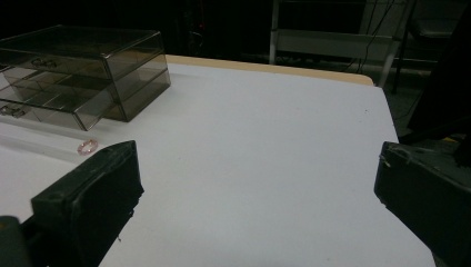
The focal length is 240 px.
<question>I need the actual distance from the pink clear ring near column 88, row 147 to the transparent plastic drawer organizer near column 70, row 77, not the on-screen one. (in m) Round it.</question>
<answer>Approximately 0.11m</answer>
